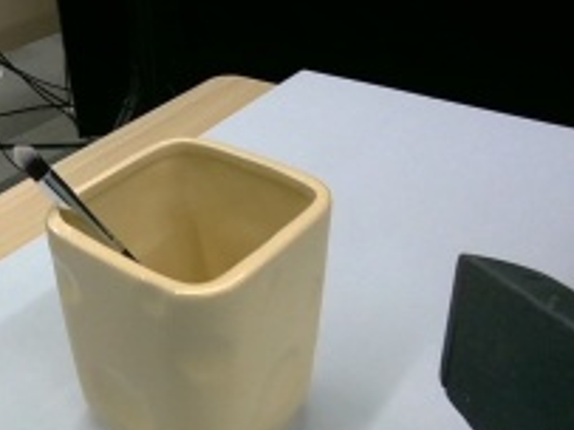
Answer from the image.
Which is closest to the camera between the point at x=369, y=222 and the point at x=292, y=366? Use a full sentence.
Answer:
Of the two, the point at x=369, y=222 and the point at x=292, y=366, the one nearest the camera is the point at x=292, y=366.
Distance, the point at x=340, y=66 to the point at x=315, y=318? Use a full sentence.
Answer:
As the crow flies, the point at x=340, y=66 to the point at x=315, y=318 is 1.054 meters.
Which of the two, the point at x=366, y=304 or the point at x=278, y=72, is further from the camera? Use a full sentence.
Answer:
Comparing how far the point at x=366, y=304 and the point at x=278, y=72 are from the camera, the farther is the point at x=278, y=72.
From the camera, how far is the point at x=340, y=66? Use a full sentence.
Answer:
The point at x=340, y=66 appears at a camera distance of 1.242 meters.
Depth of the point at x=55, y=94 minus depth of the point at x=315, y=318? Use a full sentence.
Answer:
The range offset of the point at x=55, y=94 beyond the point at x=315, y=318 is 1.769 meters.
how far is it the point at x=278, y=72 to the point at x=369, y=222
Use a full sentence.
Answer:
The vector from the point at x=278, y=72 to the point at x=369, y=222 has a length of 0.974 meters.
